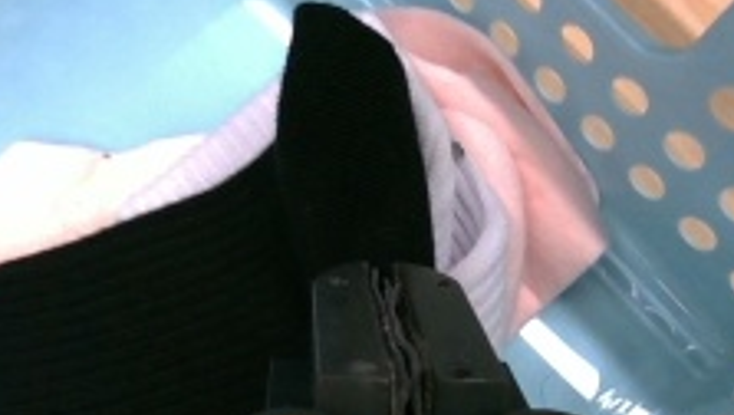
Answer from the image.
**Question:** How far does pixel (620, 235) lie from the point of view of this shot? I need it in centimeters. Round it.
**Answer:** 17 cm.

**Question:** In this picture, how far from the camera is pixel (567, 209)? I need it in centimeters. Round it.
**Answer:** 16 cm.

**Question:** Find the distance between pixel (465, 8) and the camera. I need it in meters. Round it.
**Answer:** 0.17 m.

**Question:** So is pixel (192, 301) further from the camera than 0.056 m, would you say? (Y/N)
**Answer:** Y.

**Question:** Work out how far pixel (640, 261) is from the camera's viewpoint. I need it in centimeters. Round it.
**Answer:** 17 cm.

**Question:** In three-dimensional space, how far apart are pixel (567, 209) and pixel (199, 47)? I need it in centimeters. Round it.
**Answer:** 10 cm.

